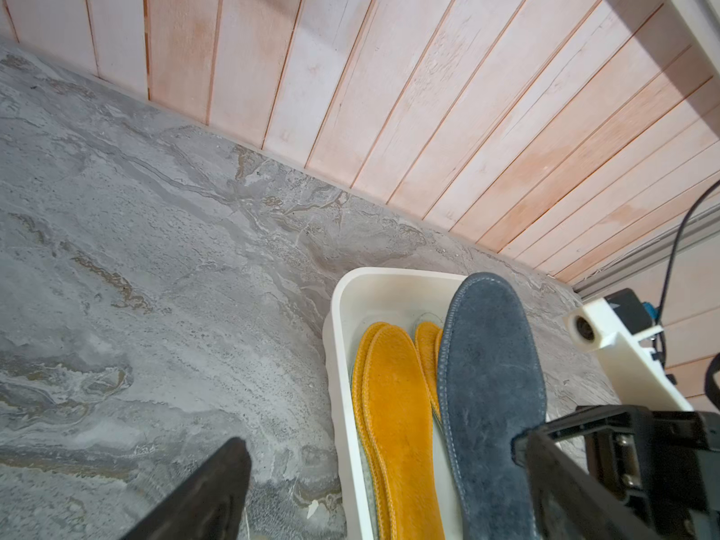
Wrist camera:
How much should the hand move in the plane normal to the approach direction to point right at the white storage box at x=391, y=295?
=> right 0.4 cm; down 9.1 cm
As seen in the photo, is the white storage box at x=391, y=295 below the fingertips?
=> nope
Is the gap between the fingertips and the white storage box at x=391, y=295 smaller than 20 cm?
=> nope
